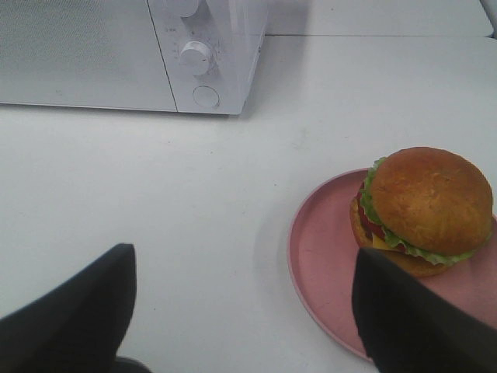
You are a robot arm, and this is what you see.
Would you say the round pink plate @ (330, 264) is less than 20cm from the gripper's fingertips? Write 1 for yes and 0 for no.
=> 0
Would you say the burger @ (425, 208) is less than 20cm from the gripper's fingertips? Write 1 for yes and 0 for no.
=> 0
